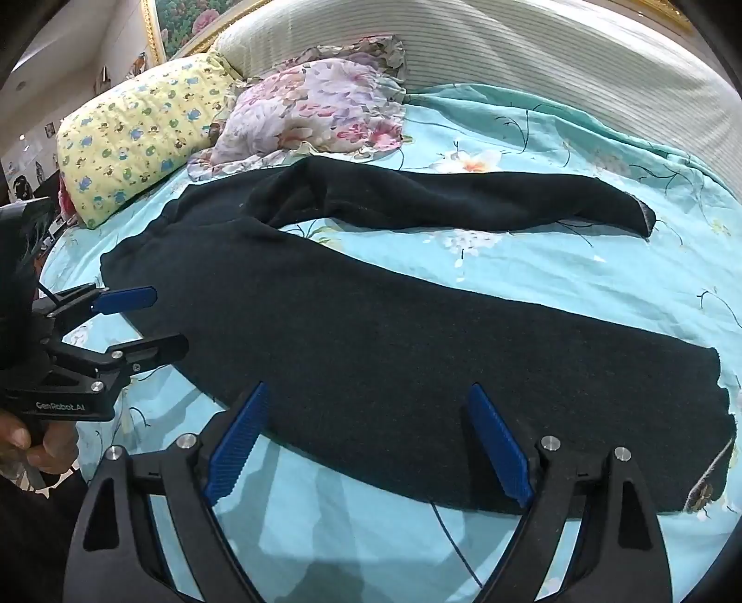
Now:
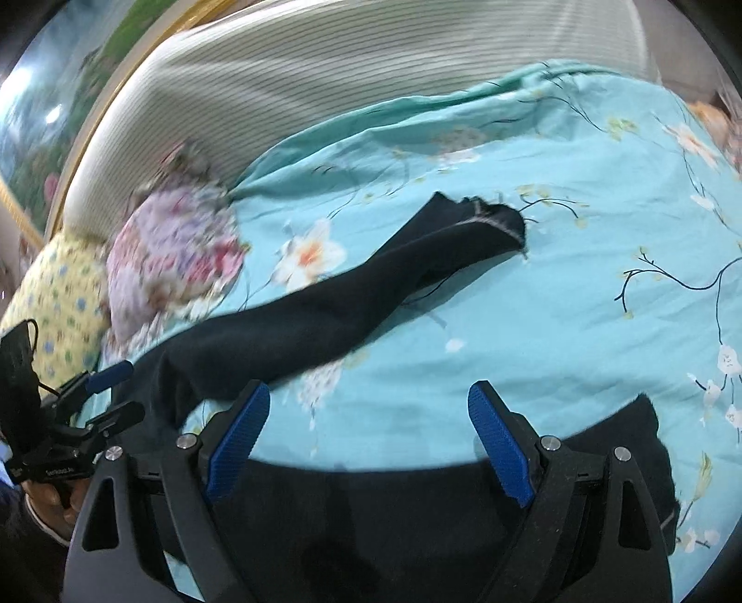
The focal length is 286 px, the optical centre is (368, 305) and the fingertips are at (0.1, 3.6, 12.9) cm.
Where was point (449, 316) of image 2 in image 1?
[595, 244]
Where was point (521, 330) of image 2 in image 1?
[640, 274]
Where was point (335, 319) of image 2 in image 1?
[507, 202]
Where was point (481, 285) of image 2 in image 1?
[616, 239]
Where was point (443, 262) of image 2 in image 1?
[597, 212]
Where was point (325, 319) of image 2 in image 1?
[498, 199]
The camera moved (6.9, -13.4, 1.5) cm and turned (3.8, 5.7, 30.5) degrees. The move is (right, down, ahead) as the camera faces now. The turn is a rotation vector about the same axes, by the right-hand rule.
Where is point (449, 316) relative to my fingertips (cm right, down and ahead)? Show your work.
Same point in image 1: (595, 244)
Lens distortion: too large to triangulate
Depth by eye ≈ 19.1 cm
Right of the camera ≈ 5.6 cm
Down from the camera ≈ 0.7 cm
From the fingertips = (right, down, depth) - fingertips = (5.6, 0.7, 19.1) - (0.1, 3.6, 12.9) = (5.5, -2.9, 6.2) cm
If I closed now, would that point be between the fingertips? no
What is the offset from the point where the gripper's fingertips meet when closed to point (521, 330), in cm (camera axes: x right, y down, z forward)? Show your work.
Same point in image 1: (640, 274)
Lens distortion: too large to triangulate
Depth by eye ≈ 15.9 cm
Right of the camera ≈ 9.5 cm
Down from the camera ≈ 1.5 cm
From the fingertips = (right, down, depth) - fingertips = (9.5, 1.5, 15.9) - (0.1, 3.6, 12.9) = (9.4, -2.1, 3.0) cm
If I closed now, would that point be between the fingertips? no
